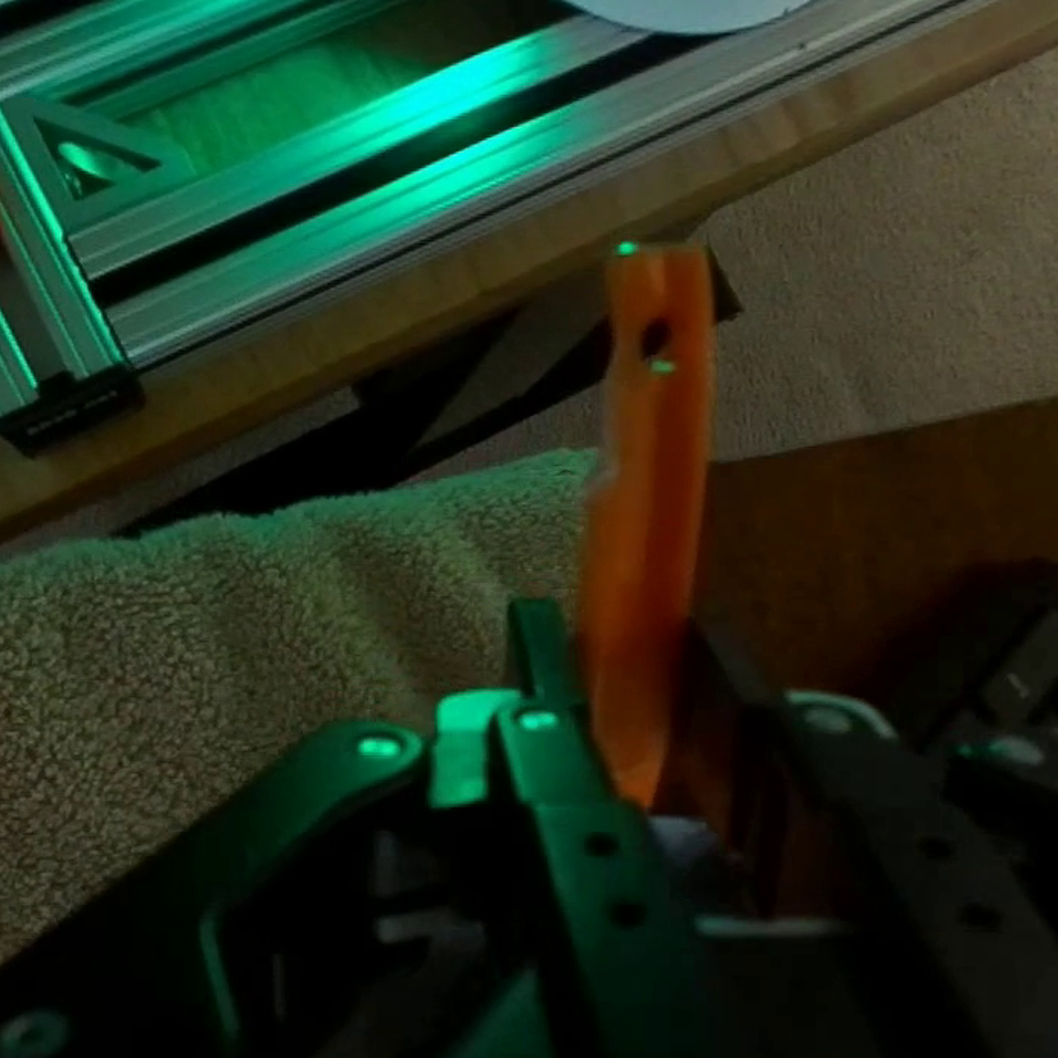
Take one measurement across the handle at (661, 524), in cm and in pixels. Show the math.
Real size ≈ 1.6 cm
Endpoints: (588, 517), (702, 528)
Size in pixels = √((702 − 588)² + (528 − 517)²) = 115 px
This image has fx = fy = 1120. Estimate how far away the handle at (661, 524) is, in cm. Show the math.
Distance = focal length × real size ÷ size in pixels = 1120 × 1.6 ÷ 115 = 15.6 cm
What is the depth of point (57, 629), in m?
0.272
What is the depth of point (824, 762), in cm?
11.8
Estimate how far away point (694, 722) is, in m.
0.157
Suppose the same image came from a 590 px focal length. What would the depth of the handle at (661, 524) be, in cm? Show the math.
Distance = focal length × real size ÷ size in pixels = 590 × 1.6 ÷ 115 = 8.2 cm
